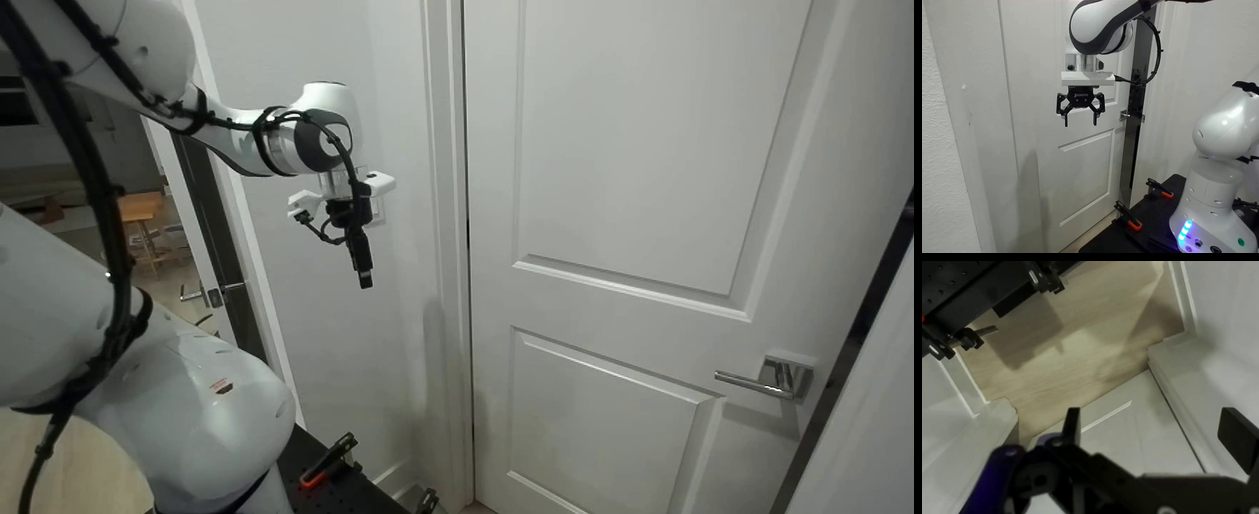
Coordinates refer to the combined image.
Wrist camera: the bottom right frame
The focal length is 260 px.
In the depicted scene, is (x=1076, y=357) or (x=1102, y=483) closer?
(x=1102, y=483)

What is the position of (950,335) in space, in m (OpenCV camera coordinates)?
(-0.246, -0.090, 0.463)

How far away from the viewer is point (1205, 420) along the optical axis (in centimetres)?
69.9

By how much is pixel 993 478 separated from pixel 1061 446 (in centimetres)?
3.0

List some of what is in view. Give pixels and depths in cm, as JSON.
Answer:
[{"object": "floor", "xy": [1084, 351], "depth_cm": 134.3}]

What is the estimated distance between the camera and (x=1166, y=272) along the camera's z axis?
118.7 cm

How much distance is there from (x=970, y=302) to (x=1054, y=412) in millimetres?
1074

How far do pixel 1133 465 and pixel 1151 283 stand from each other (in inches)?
33.47

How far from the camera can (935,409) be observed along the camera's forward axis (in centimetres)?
111.8

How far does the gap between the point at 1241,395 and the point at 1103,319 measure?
0.761 meters

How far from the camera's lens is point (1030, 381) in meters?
1.415

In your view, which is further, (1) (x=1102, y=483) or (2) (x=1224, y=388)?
(2) (x=1224, y=388)

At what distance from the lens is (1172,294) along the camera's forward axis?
122.2cm

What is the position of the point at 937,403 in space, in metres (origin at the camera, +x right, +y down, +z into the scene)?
(-0.660, 0.071, 1.143)

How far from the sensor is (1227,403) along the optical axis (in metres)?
0.721

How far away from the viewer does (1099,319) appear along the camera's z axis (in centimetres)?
128.1

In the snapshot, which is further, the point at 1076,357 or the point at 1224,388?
the point at 1076,357

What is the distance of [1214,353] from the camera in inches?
39.76
